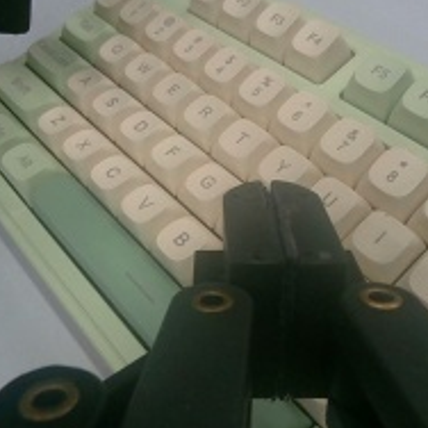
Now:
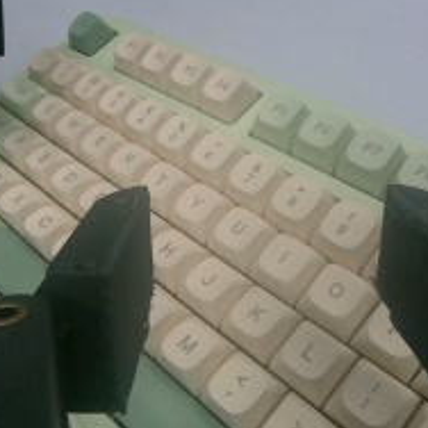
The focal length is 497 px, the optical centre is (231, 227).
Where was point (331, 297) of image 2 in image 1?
out of view
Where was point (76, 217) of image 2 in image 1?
[144, 171]
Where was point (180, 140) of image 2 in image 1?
[265, 96]
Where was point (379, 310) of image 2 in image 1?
out of view
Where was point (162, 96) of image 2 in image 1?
[242, 46]
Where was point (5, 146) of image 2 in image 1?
[69, 86]
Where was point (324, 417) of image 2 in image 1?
hidden
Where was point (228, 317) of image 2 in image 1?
hidden
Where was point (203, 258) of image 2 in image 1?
hidden
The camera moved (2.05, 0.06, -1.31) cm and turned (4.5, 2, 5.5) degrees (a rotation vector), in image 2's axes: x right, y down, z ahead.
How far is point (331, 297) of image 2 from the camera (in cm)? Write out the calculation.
Match in image 1: out of view, so can't triangulate
Estimated depth: about 13.9 cm
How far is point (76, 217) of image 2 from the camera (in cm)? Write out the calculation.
Match in image 1: (144, 171)
Lens distortion: small
With the camera's turn undone = (144, 171) rotated by (-4.5, -2, -5.5) degrees = (123, 219)
Shift in x = 123 - 76 = 47 px
Pixels from centre = 123 - 231 = -108 px
Depth = (focal length * move right - pixels from centre * move ahead) / shift = (497 * 2.05 - (-108) * (-1.31)) / 47 = (1018.85 - 141.48) / 47 = 877.37 / 47 = 18.7 cm
